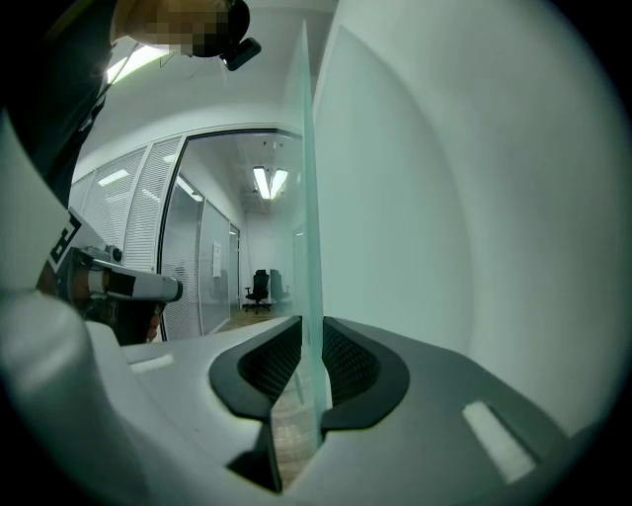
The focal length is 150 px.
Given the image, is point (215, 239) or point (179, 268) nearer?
point (179, 268)

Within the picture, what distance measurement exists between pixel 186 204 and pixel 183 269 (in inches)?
31.15

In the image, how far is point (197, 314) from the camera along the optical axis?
153.3cm

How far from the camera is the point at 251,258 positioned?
12.149 feet

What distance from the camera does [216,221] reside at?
227.3cm

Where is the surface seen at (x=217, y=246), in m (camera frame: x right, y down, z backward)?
(-1.706, 0.011, -2.303)

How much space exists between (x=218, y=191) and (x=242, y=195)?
1.348 m

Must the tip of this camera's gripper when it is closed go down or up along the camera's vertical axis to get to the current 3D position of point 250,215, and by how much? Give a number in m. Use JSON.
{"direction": "up", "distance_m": 0.889}

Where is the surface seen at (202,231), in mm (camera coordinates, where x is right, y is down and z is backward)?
(-1647, -205, -1855)

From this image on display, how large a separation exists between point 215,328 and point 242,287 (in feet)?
5.144

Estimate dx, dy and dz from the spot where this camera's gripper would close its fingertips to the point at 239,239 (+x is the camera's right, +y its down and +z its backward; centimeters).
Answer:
(-198.9, -21.6, -350.4)

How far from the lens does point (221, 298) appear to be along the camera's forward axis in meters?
2.301

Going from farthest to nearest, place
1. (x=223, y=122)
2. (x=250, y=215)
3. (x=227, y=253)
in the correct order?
(x=250, y=215), (x=227, y=253), (x=223, y=122)

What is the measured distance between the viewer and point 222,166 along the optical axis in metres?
2.342

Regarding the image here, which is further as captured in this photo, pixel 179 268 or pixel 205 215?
pixel 205 215

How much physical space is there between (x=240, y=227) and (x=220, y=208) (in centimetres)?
118.3

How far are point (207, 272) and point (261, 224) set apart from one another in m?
2.215

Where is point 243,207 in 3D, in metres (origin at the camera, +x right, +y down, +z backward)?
(-1.992, -1.060, -3.762)

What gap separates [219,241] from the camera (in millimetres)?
2394

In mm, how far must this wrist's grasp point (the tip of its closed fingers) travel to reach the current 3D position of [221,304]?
2911

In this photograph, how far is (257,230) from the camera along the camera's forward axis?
387.4 cm

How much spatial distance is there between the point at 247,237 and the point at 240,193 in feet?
3.850

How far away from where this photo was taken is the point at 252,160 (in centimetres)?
269.4

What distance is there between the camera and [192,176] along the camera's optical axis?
1.491m

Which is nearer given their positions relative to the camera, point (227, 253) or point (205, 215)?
point (205, 215)

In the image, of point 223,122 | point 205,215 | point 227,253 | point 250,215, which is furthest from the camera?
point 250,215
